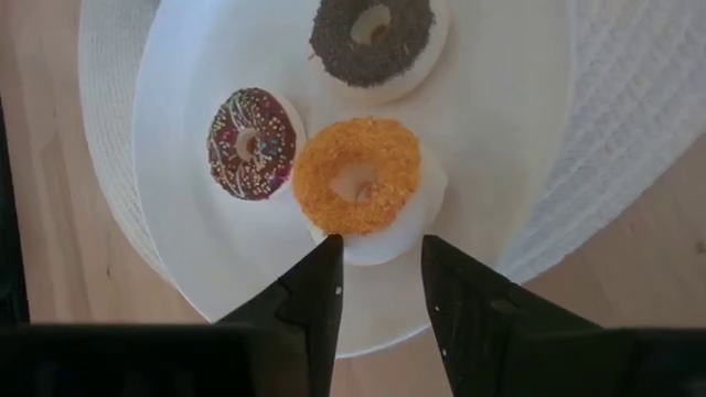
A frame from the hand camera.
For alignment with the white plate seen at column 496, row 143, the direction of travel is right.
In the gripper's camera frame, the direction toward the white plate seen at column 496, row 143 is up.
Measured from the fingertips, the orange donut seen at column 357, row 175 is 0.03 metres away.
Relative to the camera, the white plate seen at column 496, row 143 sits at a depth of 0.11 metres.
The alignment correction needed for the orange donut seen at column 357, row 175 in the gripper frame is 0.01 metres to the left and 0.02 metres up.
